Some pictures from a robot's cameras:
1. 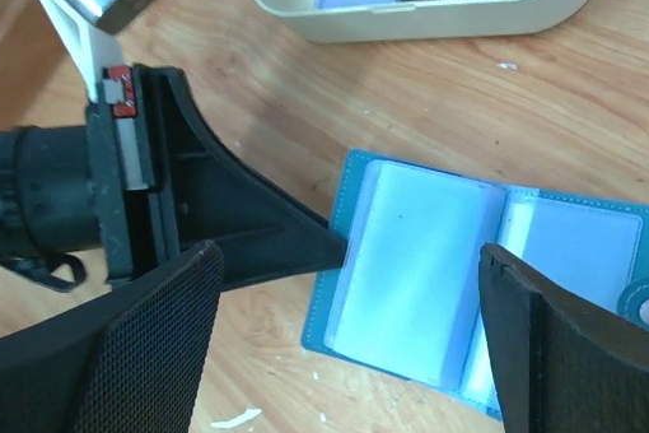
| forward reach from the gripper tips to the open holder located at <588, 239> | 4.4 centimeters. |
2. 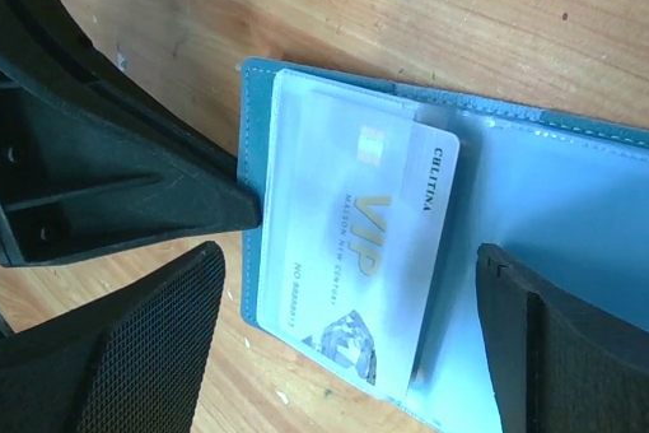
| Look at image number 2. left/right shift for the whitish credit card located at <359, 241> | Right: 0.2 centimeters. |
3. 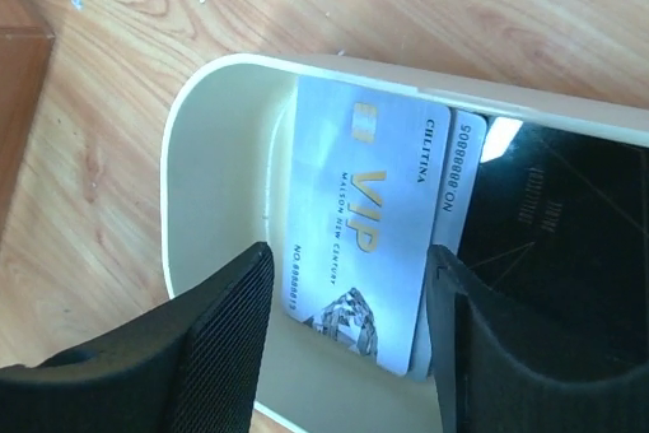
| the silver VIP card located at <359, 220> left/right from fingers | Right: 0.2 centimeters. |
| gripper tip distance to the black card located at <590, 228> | 6.2 centimeters. |
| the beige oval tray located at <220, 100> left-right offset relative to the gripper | Left: 4.0 centimeters. |
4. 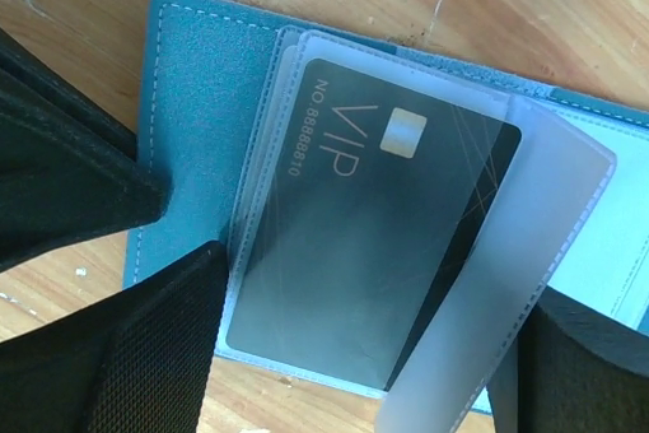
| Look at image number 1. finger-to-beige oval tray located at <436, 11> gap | 16.0 centimeters. |
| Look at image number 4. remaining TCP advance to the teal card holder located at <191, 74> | 2.5 centimeters. |
